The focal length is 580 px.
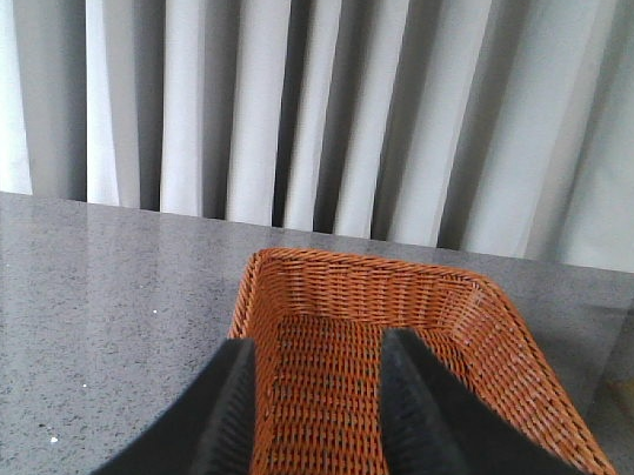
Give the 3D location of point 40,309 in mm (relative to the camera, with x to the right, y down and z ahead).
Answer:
(-247, 64, 527)

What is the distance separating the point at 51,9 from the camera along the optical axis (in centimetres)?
67.8

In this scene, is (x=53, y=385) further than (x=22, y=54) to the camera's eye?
No

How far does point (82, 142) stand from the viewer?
764 millimetres

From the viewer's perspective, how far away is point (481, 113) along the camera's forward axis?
740 mm

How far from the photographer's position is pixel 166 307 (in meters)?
0.556

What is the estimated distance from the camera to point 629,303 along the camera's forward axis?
2.297 feet

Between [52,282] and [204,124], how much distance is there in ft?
0.874

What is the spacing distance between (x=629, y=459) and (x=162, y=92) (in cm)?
62.1

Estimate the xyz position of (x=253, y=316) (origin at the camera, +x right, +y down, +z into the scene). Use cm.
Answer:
(-5.0, 6.2, 45.7)

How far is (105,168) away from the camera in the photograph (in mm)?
734

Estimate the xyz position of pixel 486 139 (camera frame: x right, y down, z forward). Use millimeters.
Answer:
(222, -129, 751)

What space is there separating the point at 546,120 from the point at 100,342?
0.562 m

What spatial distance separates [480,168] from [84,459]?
0.583 meters

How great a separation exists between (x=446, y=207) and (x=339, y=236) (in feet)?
0.505

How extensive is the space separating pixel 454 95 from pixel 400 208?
0.164 meters

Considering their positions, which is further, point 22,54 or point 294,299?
point 22,54

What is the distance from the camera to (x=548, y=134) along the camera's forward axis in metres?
0.713

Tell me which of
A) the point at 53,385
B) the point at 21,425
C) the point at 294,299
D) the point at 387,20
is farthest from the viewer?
the point at 387,20

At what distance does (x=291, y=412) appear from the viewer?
42.9 centimetres

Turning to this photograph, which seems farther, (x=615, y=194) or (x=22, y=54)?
(x=615, y=194)

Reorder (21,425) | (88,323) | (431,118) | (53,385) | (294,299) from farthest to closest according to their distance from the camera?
1. (431,118)
2. (294,299)
3. (88,323)
4. (53,385)
5. (21,425)

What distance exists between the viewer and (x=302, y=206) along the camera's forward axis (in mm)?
772
